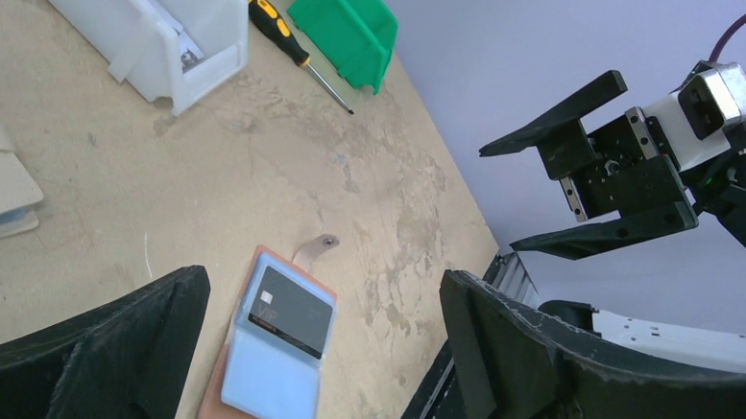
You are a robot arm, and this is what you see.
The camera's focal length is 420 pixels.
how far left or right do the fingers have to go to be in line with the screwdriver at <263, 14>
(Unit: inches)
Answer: left by 4 in
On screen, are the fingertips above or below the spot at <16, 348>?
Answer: above
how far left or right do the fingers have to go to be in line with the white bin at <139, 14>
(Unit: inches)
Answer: left by 6 in
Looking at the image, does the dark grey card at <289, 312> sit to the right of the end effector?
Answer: no
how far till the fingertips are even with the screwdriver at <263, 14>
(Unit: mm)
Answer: 426 mm
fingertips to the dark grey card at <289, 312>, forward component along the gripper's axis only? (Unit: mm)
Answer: 98 mm
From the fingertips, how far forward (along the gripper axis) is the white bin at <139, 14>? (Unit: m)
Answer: 0.22 m
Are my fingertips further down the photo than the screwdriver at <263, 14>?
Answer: yes
